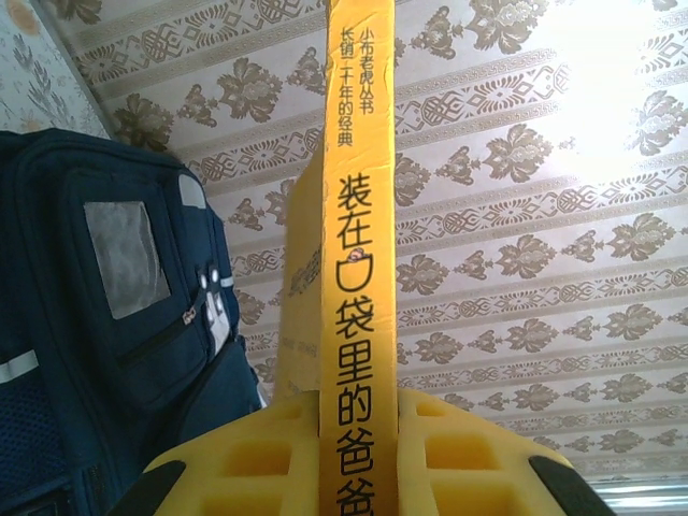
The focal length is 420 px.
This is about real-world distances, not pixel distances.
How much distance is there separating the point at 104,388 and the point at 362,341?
0.812ft

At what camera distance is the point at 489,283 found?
22.42 inches

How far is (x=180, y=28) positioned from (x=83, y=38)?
10.8 cm

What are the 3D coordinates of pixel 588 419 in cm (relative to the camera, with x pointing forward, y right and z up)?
(70.4, 40.9, -27.4)

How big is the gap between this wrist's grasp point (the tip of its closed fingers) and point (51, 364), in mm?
224

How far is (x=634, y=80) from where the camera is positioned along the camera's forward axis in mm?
419

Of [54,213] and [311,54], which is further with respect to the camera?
[311,54]

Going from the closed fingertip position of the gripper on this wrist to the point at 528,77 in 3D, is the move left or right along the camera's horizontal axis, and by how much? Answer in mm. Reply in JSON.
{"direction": "right", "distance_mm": 184}

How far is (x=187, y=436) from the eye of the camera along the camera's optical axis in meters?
0.30

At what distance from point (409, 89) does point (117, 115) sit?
1.093ft

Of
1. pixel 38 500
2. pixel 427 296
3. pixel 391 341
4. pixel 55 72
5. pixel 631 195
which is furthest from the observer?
pixel 427 296

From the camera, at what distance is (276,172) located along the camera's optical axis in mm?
507

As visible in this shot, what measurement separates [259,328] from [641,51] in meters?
0.58

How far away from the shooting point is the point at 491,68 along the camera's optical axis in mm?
424

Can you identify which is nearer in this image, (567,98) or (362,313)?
(362,313)

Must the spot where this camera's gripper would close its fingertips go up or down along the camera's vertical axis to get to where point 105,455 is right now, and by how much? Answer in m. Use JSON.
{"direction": "down", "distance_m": 0.083}

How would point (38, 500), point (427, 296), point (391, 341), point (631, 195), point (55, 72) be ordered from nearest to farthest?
point (391, 341)
point (38, 500)
point (55, 72)
point (631, 195)
point (427, 296)

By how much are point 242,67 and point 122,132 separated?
0.17 metres

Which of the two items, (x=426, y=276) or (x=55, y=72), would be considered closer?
(x=55, y=72)

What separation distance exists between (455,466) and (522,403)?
2.340ft

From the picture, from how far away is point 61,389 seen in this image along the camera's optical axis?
23.8 cm

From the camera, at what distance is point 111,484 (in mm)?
250

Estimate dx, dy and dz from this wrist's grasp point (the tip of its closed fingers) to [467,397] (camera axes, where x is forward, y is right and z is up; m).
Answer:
(0.604, 0.198, -0.197)

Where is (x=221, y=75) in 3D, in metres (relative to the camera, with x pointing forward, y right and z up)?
(0.450, -0.136, 0.198)

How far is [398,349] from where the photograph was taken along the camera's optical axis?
2.141ft

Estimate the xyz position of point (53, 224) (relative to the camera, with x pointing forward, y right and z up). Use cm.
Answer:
(24.1, -17.2, 2.0)

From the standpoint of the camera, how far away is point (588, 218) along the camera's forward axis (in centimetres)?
50.6
